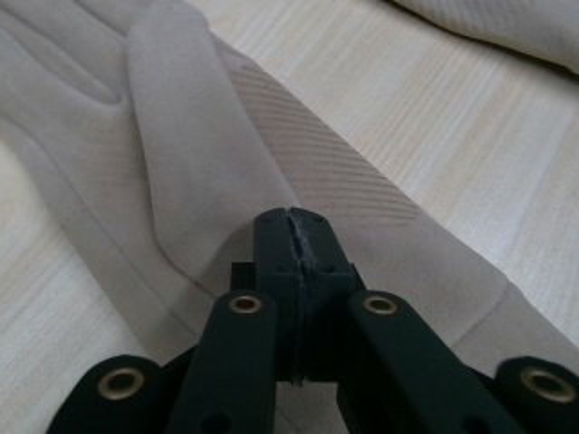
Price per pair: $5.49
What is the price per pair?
$5.49
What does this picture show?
A black robot gripper is held above a beige glove lying on a light wood-grain surface, with part of another beige item at the top right.
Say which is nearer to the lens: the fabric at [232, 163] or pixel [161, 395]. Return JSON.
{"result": "pixel [161, 395]"}
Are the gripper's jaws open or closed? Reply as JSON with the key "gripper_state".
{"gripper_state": "closed"}
